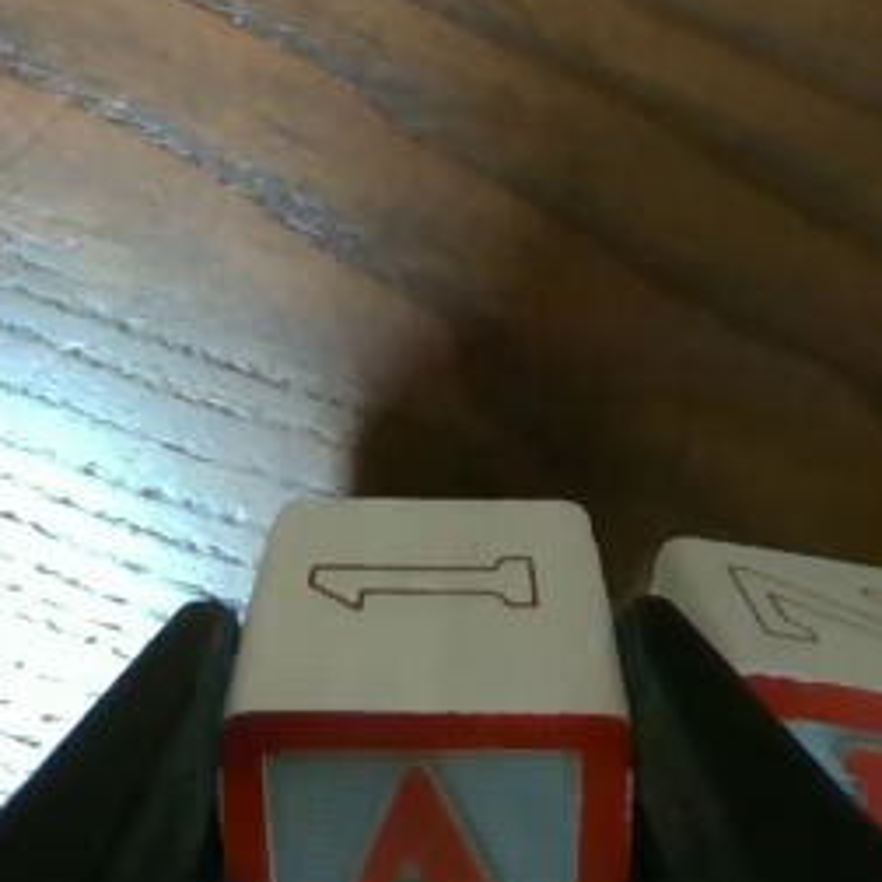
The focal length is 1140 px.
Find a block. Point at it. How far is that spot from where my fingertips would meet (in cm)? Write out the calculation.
Where the fingertips would meet: at (407, 689), depth: about 9.5 cm
Block: at (425, 785), depth: about 7.5 cm
Ahead = object depth - fingertip depth = 7.5 - 9.5 = -2.0 cm
Right of the fingertips: about 0.1 cm
Down from the fingertips: about -0.1 cm
Straight-line distance = sqrt(ahead^2 + right^2 + down^2) = sqrt((-2.0)^2 + 0.1^2 + (-0.1)^2) = 2.0 cm
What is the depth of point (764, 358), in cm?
11.9
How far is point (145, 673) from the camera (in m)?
0.081
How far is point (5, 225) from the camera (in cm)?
12.0
